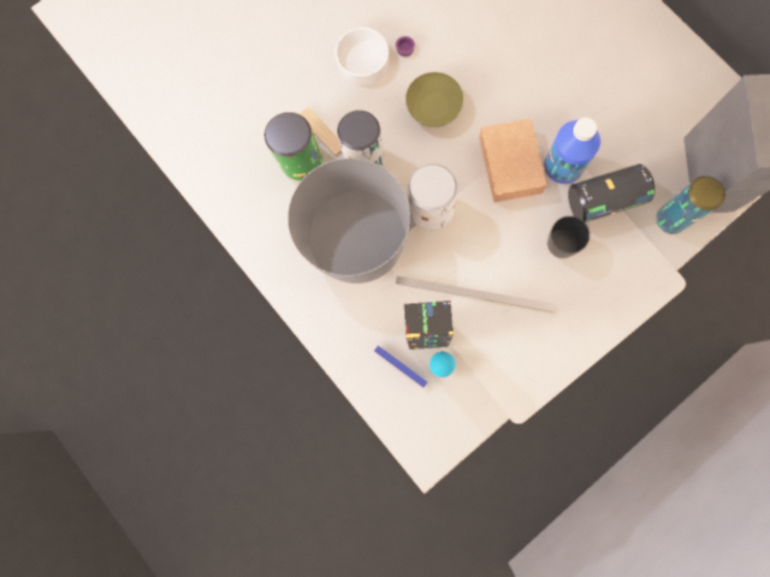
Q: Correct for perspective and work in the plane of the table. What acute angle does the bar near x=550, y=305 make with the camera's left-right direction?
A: 11°
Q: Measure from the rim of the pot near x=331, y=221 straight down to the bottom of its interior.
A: 111 millimetres
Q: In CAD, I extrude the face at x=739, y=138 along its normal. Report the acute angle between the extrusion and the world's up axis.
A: 90°
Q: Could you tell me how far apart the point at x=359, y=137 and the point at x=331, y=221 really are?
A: 160 millimetres
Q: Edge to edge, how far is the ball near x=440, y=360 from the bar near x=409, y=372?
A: 15 millimetres
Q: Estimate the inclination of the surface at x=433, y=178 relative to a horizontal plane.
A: 0°
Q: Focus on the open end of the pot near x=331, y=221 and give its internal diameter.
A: 178 millimetres
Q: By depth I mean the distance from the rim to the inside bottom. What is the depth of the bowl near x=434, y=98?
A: 29 millimetres
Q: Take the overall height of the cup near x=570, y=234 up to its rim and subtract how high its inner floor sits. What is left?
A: 53 millimetres
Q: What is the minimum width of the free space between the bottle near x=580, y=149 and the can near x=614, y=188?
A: 12 millimetres
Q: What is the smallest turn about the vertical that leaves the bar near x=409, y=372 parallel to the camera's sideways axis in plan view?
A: 37°
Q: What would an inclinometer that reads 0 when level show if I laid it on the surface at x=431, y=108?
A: 0°
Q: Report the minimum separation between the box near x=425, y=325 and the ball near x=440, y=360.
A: 7 millimetres
